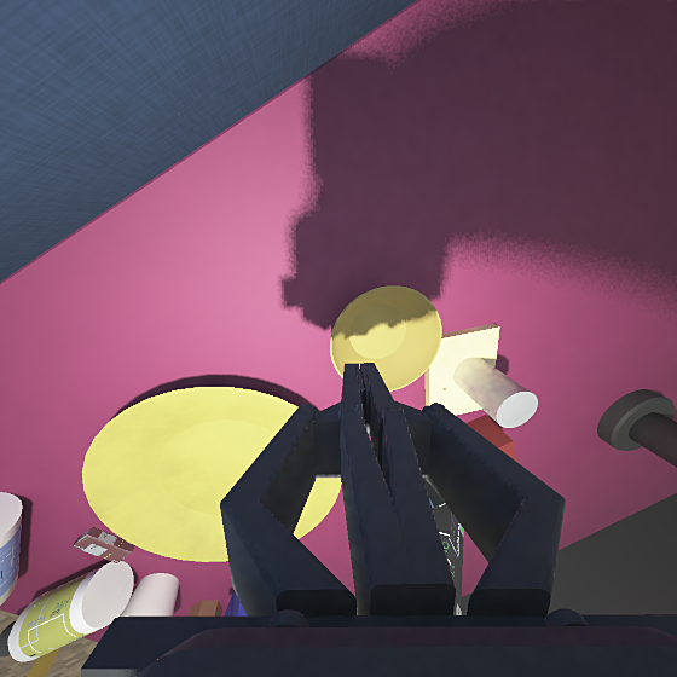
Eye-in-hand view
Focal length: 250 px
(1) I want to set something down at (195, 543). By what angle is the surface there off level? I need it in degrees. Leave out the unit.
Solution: 24
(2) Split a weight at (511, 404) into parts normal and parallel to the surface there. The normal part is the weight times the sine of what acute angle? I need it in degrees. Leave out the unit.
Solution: 89
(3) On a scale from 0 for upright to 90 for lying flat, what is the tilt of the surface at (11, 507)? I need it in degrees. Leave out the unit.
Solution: 0
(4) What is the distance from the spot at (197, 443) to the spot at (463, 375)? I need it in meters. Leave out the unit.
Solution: 0.278
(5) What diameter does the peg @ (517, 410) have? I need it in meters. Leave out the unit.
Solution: 0.037
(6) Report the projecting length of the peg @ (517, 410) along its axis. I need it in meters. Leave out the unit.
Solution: 0.063
